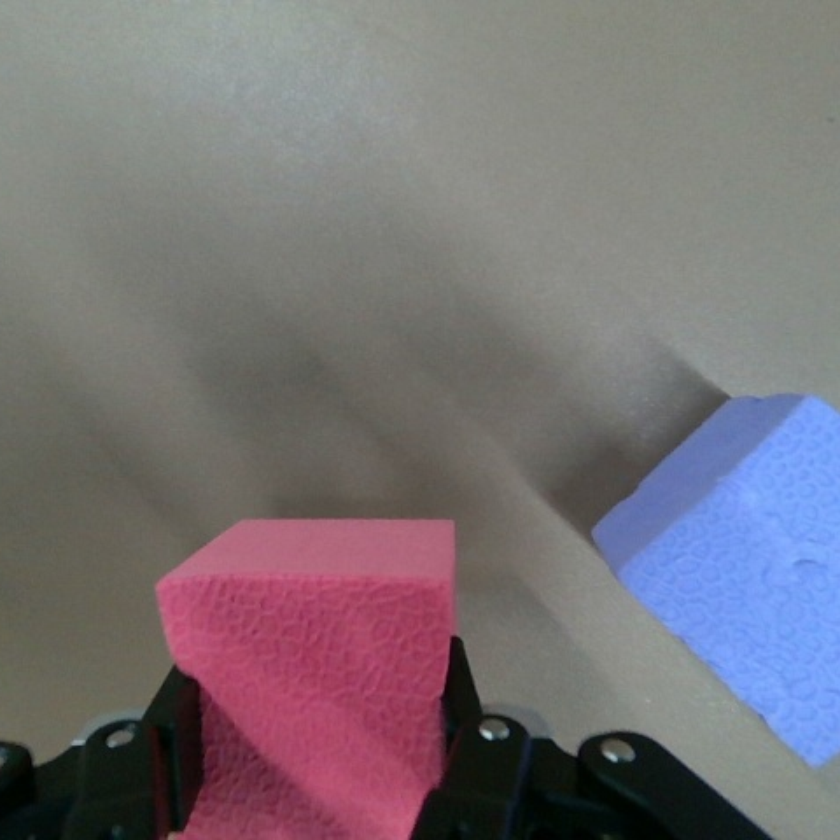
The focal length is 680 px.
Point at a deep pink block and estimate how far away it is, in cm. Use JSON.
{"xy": [314, 625], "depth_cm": 13.1}
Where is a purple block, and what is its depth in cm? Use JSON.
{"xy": [772, 541], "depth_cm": 14.6}
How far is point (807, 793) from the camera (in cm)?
19.9
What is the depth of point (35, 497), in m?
0.261
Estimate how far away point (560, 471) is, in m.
0.214
